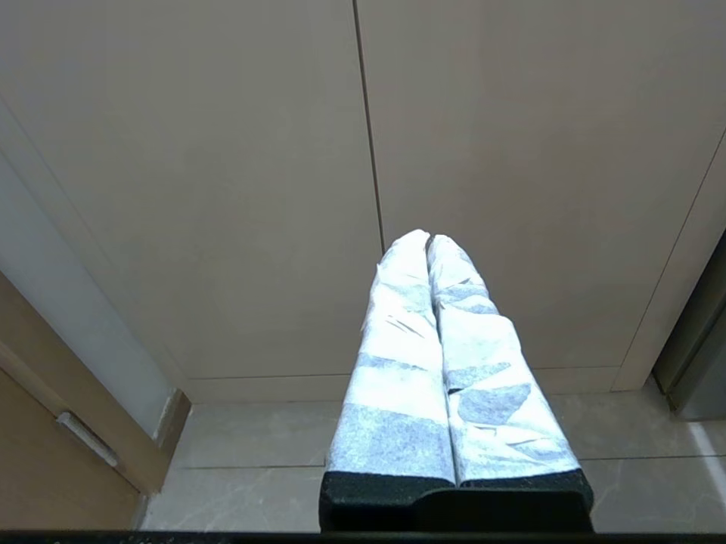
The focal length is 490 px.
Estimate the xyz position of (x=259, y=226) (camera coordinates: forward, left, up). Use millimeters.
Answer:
(755, 157, 70)

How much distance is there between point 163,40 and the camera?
563mm

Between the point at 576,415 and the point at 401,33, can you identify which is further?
the point at 576,415

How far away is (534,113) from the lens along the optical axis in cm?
60.7

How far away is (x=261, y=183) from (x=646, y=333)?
0.748 metres

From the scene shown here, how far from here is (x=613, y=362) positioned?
0.969 meters

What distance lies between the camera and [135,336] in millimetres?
958

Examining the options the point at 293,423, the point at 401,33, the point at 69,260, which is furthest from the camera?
the point at 293,423

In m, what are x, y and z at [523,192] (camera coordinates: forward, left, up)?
(0.692, -0.229, 0.114)

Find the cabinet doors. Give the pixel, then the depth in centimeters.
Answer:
[202,151], 66.5 centimeters

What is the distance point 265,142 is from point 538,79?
350 mm

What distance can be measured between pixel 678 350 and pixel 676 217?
341mm

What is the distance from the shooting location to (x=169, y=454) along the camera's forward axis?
104.8 centimetres

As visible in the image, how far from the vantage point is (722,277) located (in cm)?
77.1

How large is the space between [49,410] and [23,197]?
12.37 inches

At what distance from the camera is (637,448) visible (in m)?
0.947

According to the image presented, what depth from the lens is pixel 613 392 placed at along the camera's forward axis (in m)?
1.038
